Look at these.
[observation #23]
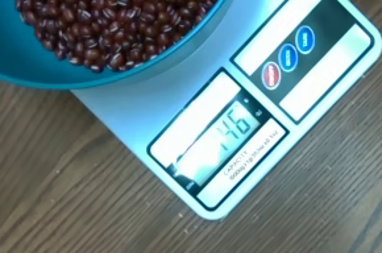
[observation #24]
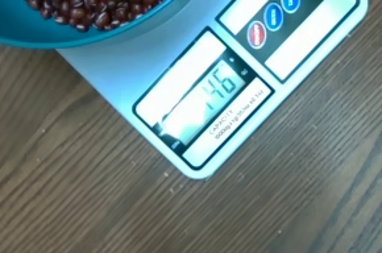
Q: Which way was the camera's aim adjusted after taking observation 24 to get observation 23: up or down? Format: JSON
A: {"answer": "up"}
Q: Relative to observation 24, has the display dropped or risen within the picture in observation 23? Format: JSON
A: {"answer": "dropped"}
